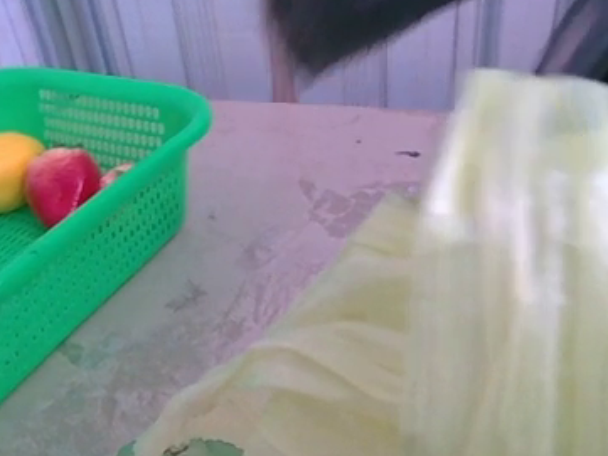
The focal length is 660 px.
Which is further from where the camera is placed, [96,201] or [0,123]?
[0,123]

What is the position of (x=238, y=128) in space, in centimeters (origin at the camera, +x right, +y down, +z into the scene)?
(-6.7, -10.1, 67.9)

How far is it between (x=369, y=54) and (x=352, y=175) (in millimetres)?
204

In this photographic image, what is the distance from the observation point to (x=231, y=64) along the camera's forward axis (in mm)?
773

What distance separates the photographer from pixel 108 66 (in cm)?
81.2

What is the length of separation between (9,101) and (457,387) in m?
0.595

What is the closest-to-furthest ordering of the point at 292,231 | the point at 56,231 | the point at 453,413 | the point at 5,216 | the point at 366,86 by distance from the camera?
the point at 453,413
the point at 56,231
the point at 292,231
the point at 5,216
the point at 366,86

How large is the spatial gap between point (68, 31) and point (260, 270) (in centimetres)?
46.4

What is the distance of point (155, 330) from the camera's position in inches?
17.30

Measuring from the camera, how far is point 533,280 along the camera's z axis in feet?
0.262

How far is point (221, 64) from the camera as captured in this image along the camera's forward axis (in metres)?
0.777

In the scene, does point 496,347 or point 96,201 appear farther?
point 96,201

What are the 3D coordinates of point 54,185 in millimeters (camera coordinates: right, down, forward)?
(-198, -33, 523)

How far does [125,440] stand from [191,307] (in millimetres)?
114

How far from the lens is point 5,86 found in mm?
582

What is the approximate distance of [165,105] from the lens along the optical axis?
0.520 m

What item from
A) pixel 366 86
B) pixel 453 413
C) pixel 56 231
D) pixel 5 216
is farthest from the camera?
pixel 366 86

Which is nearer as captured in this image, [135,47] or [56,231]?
[56,231]

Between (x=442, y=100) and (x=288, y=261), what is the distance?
0.335 metres

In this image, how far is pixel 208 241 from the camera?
1.701ft

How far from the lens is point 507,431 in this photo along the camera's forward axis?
0.072m

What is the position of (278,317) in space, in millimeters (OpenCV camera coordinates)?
(-17, 61, 442)

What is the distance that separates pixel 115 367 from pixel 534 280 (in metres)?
0.375
